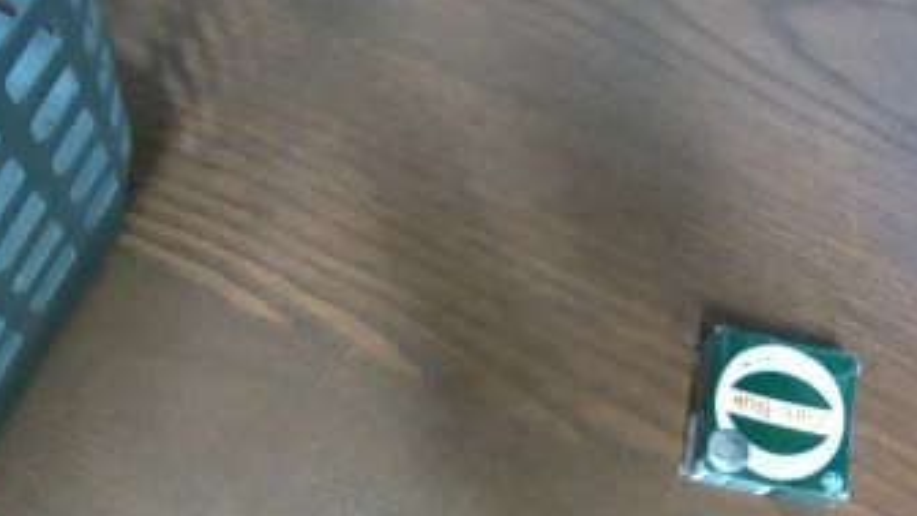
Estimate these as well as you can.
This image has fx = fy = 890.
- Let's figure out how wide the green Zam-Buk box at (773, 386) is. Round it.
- Roughly 6 cm.
